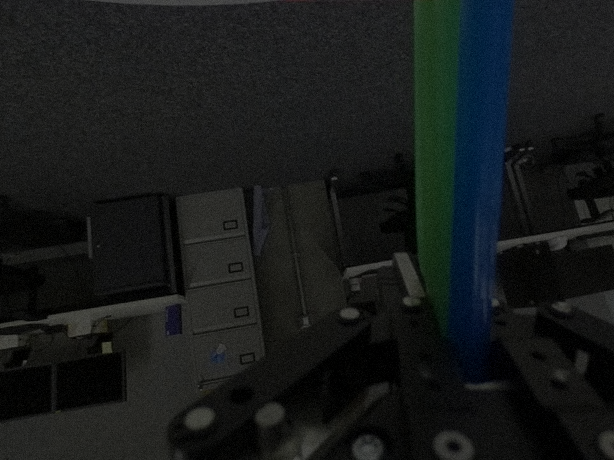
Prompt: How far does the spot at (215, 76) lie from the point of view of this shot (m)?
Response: 1.84

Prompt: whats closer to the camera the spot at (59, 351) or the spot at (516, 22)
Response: spot at (516, 22)

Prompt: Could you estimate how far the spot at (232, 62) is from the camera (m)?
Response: 1.77

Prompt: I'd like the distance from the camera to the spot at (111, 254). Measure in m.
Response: 2.95

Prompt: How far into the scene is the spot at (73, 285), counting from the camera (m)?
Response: 3.71

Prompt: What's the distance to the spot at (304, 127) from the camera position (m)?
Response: 2.42

